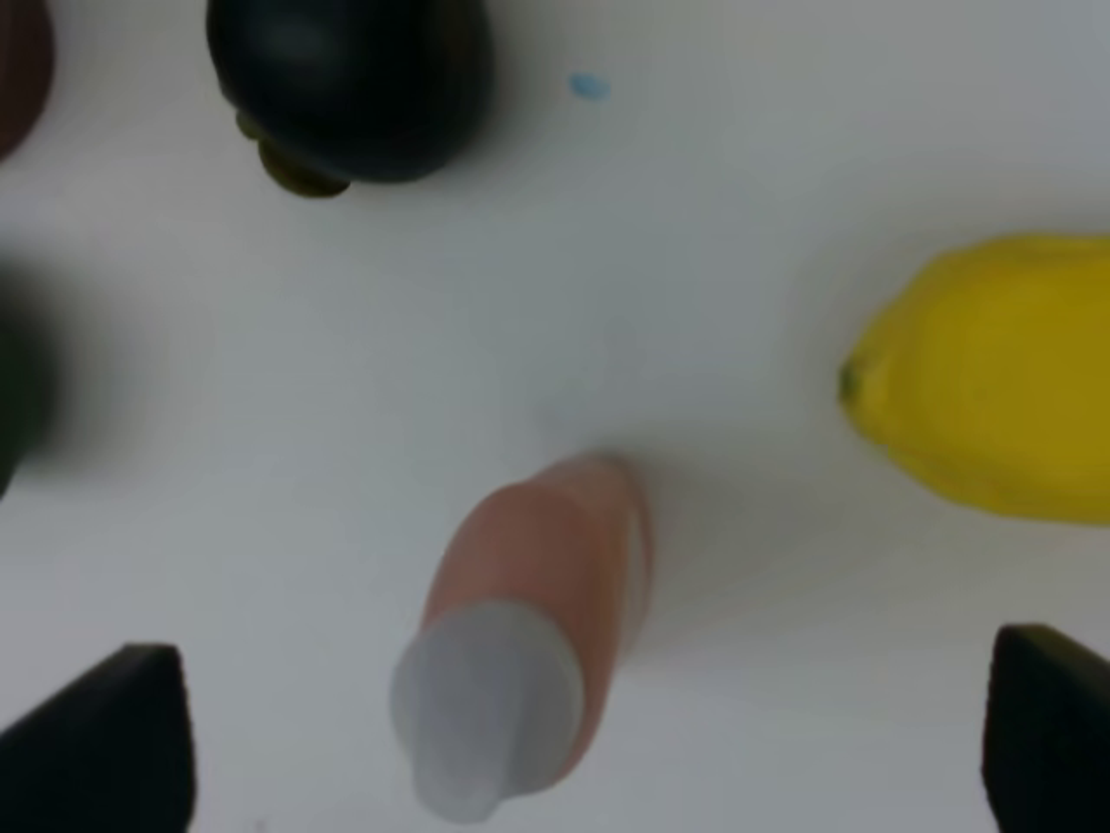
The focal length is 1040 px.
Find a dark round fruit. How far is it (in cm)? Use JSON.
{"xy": [347, 89], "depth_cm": 21.0}
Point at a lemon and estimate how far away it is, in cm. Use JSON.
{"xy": [999, 372], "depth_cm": 20.5}
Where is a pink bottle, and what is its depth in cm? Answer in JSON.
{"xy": [519, 642], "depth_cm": 16.0}
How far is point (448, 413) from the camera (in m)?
0.27
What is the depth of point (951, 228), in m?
0.26
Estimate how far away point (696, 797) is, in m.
0.27
